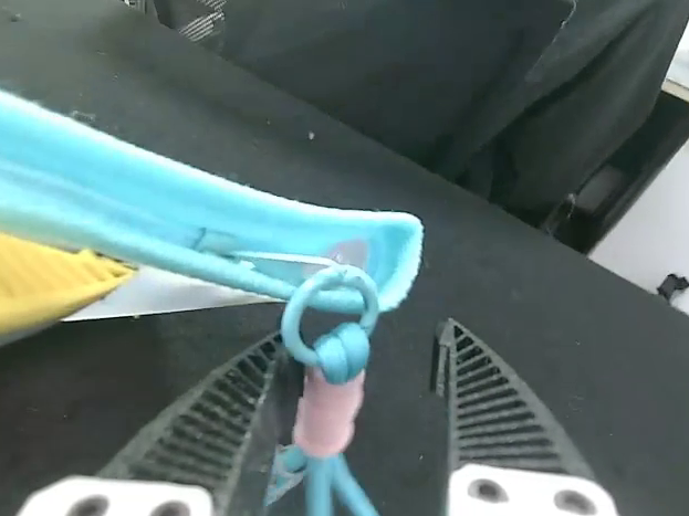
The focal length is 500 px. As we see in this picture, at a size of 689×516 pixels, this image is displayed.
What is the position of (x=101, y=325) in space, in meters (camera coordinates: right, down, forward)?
(-0.120, 0.033, 0.247)

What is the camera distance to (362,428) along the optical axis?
245 mm

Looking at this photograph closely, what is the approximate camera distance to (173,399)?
23.0 cm

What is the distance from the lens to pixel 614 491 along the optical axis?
0.848 ft

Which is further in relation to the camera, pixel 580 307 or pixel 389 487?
pixel 580 307

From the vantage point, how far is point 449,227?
389mm

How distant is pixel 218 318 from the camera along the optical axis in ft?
0.879

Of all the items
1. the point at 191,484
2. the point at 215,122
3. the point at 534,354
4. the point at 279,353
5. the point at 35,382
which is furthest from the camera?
the point at 215,122

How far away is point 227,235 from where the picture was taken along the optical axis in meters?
0.125

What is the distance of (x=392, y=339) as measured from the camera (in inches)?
11.43

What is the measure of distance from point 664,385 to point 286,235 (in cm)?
30.6

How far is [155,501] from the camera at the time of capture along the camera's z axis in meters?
0.073

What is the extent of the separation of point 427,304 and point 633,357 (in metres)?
0.145

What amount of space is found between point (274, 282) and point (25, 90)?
0.345 meters

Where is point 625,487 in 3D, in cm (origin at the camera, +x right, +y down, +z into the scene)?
(14.5, 11.9, 26.2)

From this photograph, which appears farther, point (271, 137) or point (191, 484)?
point (271, 137)

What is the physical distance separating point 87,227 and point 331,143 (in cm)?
34.3

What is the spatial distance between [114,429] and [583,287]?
326 millimetres

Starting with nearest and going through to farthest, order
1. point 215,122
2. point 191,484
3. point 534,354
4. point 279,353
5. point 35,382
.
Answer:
point 191,484
point 279,353
point 35,382
point 534,354
point 215,122

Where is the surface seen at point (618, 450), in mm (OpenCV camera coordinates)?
(150, 105, 278)

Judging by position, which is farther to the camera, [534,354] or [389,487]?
[534,354]

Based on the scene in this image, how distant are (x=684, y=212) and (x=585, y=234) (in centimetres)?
20.9

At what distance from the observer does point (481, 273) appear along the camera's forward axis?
0.358 m
